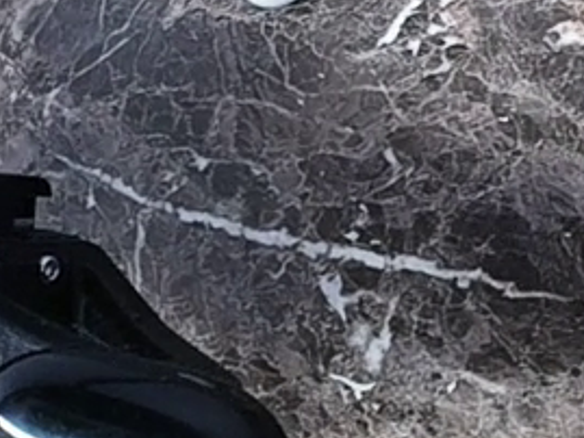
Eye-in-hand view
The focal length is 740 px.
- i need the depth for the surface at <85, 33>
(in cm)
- 41.8cm
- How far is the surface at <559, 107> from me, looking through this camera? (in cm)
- 25.1cm
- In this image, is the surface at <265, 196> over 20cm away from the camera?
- yes
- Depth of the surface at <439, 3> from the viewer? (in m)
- 0.291m
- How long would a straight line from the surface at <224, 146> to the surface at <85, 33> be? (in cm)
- 14.9cm
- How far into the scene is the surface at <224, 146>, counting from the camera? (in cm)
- 32.9cm
